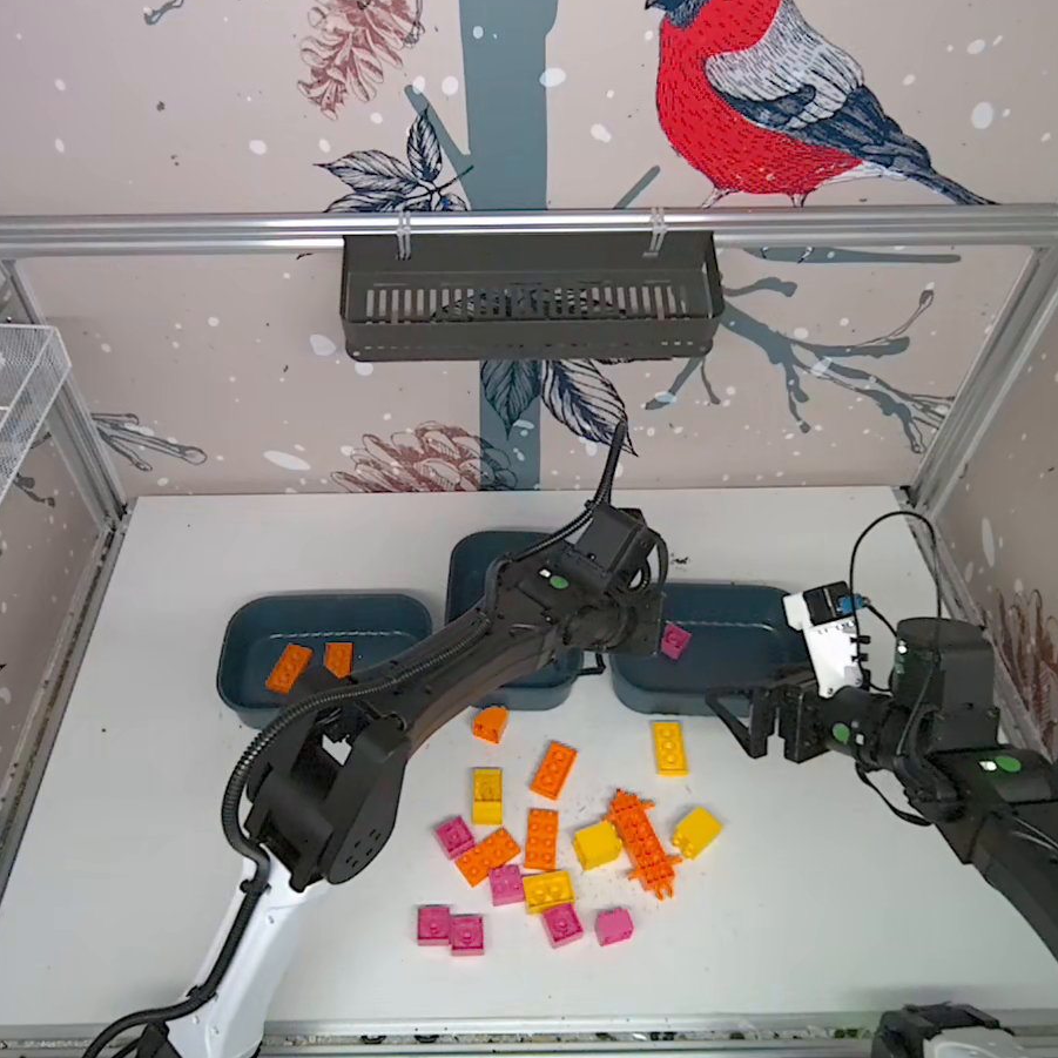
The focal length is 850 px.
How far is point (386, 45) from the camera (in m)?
0.857
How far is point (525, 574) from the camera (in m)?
0.717
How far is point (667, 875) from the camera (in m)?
0.874
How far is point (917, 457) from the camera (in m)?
1.249
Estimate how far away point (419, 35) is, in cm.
85.5
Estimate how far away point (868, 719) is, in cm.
68.6
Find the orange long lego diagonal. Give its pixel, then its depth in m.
(498, 848), 0.897 m
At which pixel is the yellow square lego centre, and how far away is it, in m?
(597, 846), 0.884 m
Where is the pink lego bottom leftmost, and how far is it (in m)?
(433, 924), 0.843 m
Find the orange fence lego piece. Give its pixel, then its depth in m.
(654, 863), 0.881 m
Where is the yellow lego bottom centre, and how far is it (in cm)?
(546, 890), 87.1 cm
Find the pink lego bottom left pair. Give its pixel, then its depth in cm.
(469, 932), 84.9 cm
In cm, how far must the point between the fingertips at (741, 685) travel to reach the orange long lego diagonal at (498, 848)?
30.4
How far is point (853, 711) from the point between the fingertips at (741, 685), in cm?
13.0
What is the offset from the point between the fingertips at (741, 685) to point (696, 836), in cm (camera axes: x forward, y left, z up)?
8.4, 2.1, -17.1
